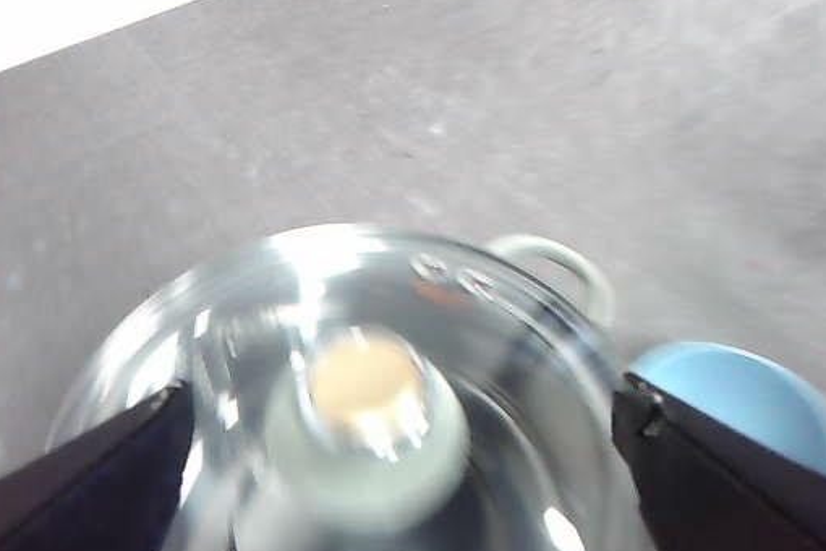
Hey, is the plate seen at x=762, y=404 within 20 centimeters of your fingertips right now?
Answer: No.
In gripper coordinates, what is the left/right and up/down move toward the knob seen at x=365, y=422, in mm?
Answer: 14 millimeters left, 67 millimeters down.
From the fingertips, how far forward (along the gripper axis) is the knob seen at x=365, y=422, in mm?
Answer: About 94 millimeters.
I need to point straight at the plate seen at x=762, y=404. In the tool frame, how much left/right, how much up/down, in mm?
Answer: 202 millimeters right, 157 millimeters down.
